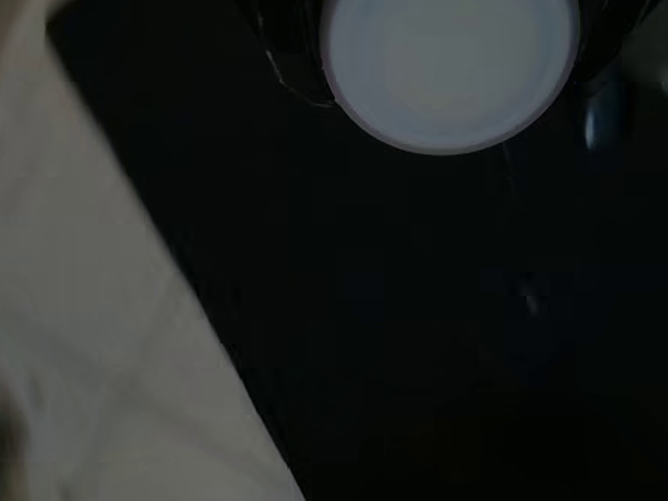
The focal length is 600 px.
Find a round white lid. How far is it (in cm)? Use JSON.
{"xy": [451, 37], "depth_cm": 7.9}
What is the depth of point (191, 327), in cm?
74.5
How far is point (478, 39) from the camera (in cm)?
7.9
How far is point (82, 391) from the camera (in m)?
0.783
